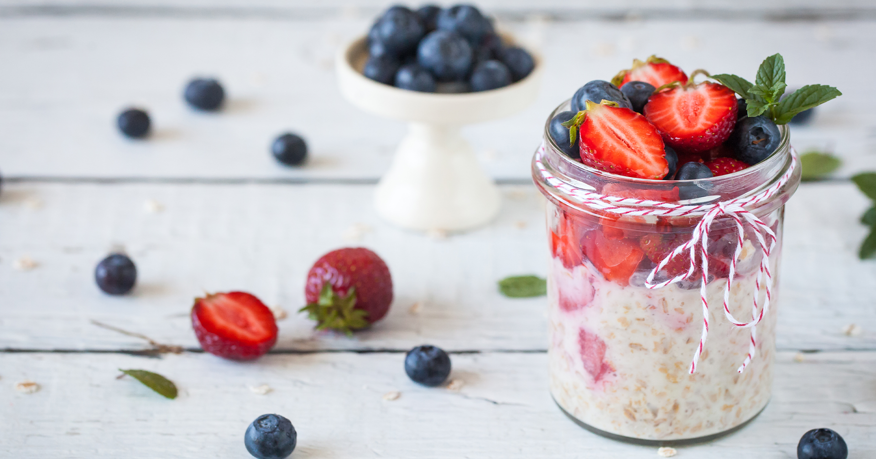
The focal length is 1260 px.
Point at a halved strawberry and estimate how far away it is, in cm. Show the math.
Pixel: (693, 116)
Opposite edges: (646, 117), (735, 114)
Size in pixels = √((735 - 646)² + (117 - 114)²) = 89 px
Actual size ≈ 2.7 cm
Distance = focal length × actual size / size in pixels = 1260 × 2.7 / 89 = 38.2 cm
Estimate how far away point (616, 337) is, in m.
0.41
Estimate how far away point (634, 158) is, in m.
0.38
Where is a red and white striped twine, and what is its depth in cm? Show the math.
Pixel: (698, 241)
Opposite edges: (538, 152), (772, 283)
Size in pixels = √((772 - 538)² + (283 - 152)²) = 268 px
Actual size ≈ 8.1 cm
Distance = focal length × actual size / size in pixels = 1260 × 8.1 / 268 = 38.1 cm
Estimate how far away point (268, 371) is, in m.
0.47
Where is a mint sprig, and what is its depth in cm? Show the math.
Pixel: (774, 90)
Opposite edges: (711, 76), (841, 94)
Size in pixels = √((841 - 711)² + (94 - 76)²) = 131 px
Actual size ≈ 4.1 cm
Distance = focal length × actual size / size in pixels = 1260 × 4.1 / 131 = 39.4 cm
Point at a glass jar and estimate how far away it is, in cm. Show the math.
Pixel: (659, 324)
Opposite edges: (654, 180), (664, 443)
Size in pixels = √((664 - 654)² + (443 - 180)²) = 263 px
Actual size ≈ 8.4 cm
Distance = focal length × actual size / size in pixels = 1260 × 8.4 / 263 = 40.2 cm
